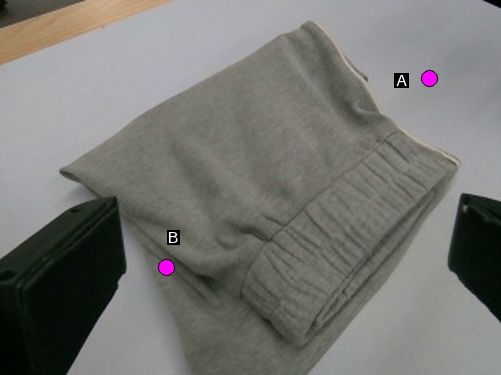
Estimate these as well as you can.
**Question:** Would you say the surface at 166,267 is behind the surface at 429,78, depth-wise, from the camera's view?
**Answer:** nope

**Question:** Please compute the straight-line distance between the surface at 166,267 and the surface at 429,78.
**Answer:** 301 millimetres

